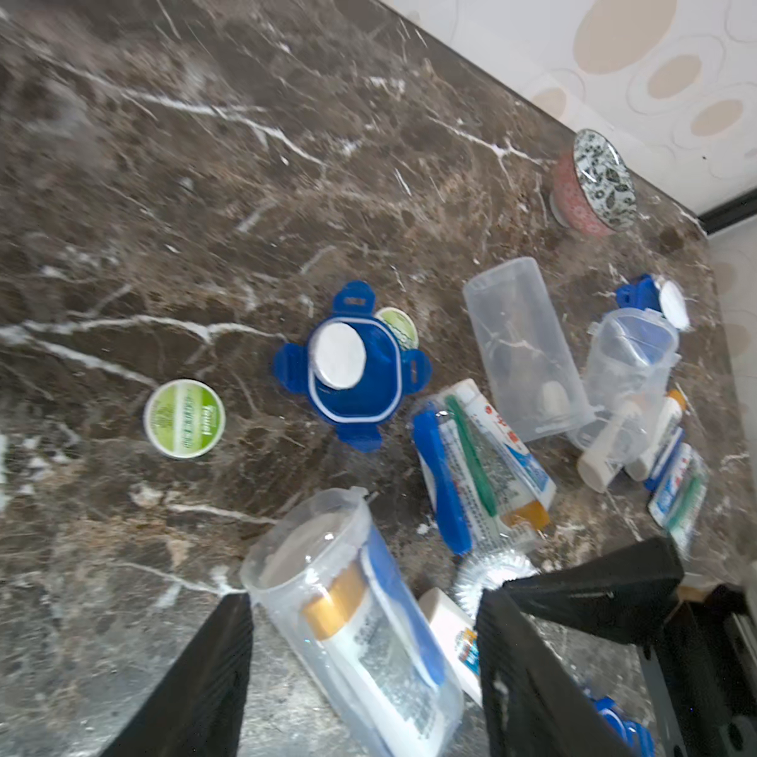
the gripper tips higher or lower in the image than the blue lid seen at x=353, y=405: Lower.
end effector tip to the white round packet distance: 225 mm.
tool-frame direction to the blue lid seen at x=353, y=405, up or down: Down.
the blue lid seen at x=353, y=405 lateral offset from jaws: Left by 7 mm.
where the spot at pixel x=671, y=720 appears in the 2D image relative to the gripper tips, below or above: Below.
